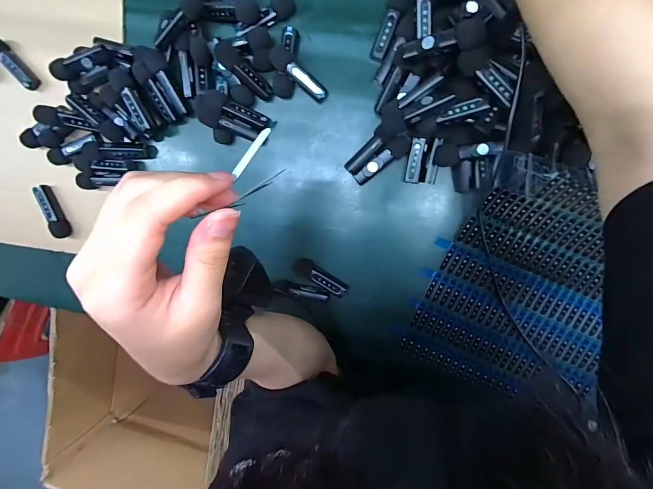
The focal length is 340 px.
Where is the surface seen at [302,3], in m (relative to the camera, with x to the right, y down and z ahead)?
(-0.024, -0.244, 0.344)

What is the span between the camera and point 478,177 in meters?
0.331

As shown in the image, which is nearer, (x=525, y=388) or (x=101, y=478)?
(x=525, y=388)

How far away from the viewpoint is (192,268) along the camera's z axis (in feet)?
0.468

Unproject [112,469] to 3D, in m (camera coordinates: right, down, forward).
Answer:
(-0.438, 0.459, 0.694)

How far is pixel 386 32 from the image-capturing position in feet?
1.076

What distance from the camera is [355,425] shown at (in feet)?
1.236

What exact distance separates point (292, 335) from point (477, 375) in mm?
233

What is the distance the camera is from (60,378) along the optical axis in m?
0.573

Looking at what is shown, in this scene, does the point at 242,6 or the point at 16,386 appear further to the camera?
the point at 16,386

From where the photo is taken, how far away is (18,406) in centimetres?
150.0

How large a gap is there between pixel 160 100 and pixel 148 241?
300 millimetres

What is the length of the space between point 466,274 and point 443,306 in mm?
43

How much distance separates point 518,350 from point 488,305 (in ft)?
0.202

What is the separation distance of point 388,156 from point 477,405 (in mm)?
295

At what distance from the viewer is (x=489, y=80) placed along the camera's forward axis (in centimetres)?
28.4

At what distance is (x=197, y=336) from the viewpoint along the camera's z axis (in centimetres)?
15.5

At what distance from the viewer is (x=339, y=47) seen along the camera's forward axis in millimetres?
346

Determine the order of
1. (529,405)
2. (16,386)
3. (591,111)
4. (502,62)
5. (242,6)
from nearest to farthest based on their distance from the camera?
1. (591,111)
2. (502,62)
3. (242,6)
4. (529,405)
5. (16,386)

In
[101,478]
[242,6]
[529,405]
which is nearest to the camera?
[242,6]

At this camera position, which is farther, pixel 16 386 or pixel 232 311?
pixel 16 386

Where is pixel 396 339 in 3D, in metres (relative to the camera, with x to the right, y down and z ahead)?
(0.079, 0.109, 0.388)

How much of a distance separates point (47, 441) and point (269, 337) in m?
0.592
